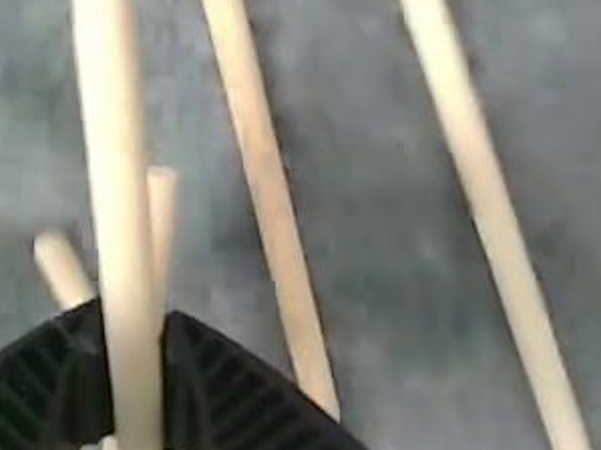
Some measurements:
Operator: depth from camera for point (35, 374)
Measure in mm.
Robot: 109
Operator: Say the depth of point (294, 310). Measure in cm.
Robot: 15.5
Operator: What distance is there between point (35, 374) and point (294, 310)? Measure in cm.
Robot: 5.6
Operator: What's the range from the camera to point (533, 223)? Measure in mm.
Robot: 152
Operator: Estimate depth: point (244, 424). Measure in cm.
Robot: 10.6
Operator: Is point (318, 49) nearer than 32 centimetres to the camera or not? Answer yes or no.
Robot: Yes.
